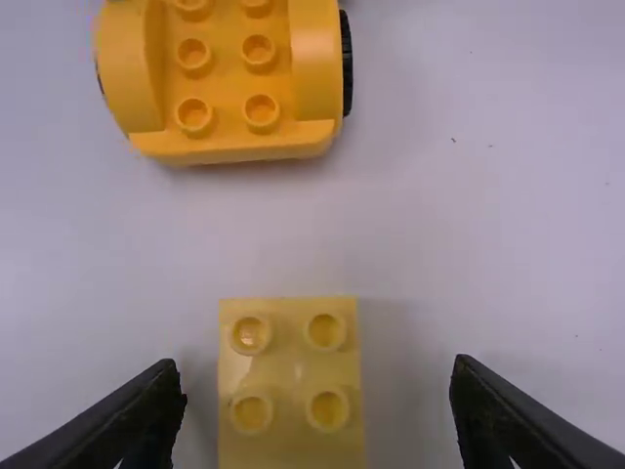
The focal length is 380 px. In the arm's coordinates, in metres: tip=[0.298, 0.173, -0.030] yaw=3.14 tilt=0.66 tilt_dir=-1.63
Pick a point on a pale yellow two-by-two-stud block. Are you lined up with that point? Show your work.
Pale yellow two-by-two-stud block: at (290, 386)
Going straight down, the gripper lands at: (316, 379)
Error right in the picture ~ -0.006 m
Error up in the picture ~ 0.000 m
Picture right, in the arm's axes = (cos(yaw), sin(yaw)) = (cos(3.14), sin(3.14)) = (-1.000, 0.002)
Picture up, in the arm's axes = (-sin(yaw), cos(yaw)) = (-0.002, -1.000)
Move = error right * picture right + error up * picture up = -0.006 * (-1.000, 0.002) + 0.000 * (-0.002, -1.000) = (0.006, 0.000) m
Target = tip + move = (0.298, 0.173) + (0.006, 0.000) = (0.304, 0.173) m
Length of the move = sqrt(0.006**2 + 0.000**2) = 0.006 m
Lined up (within 0.02 m)? 0.006 < 0.02, so yes
